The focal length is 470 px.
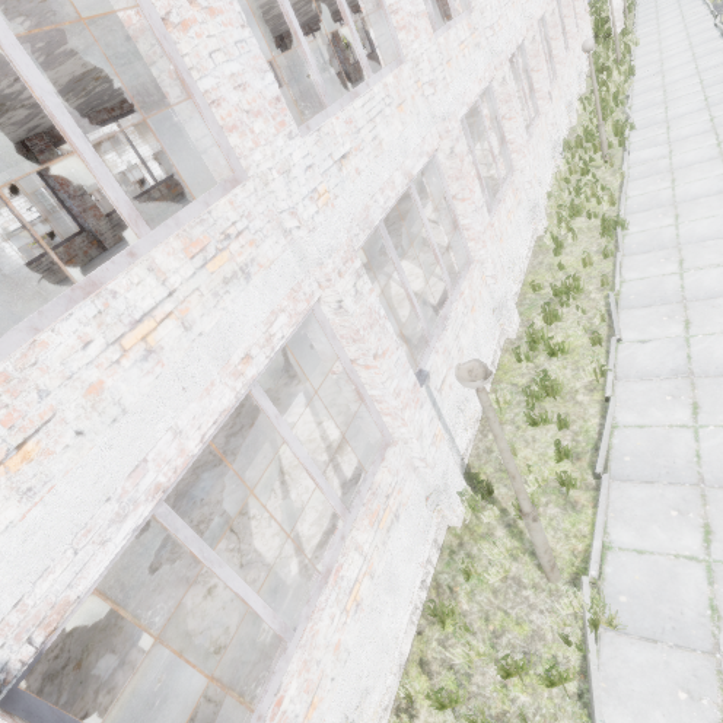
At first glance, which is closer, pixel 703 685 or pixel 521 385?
pixel 703 685

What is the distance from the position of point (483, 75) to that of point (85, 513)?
35.9ft

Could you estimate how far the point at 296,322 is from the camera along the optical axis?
449 cm

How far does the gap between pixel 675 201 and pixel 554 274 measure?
11.2 ft

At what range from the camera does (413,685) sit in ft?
17.2

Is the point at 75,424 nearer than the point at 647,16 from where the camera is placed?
Yes

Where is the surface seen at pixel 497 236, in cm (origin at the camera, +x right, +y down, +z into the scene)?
(283, -261, 1003)

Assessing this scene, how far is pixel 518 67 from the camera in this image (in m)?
13.3

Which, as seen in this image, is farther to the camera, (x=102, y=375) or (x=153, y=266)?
(x=153, y=266)

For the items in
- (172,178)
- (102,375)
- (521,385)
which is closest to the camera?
(102,375)

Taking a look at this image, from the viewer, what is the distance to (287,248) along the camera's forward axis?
448 cm

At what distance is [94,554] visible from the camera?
275 centimetres

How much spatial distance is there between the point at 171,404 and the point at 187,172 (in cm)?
1512

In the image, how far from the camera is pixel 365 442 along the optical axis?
23.9ft

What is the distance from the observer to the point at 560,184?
1430 cm

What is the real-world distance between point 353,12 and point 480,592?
30158 millimetres

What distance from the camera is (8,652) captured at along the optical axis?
2338 mm

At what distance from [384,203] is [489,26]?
7.09 meters

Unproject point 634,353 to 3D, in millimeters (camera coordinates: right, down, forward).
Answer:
(4533, -128, 8079)

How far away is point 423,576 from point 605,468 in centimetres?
293

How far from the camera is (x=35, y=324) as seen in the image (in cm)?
269

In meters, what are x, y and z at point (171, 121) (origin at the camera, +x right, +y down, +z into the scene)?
(-6.36, -7.98, 15.33)

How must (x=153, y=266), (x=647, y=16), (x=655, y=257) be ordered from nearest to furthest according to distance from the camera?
(x=153, y=266) → (x=655, y=257) → (x=647, y=16)
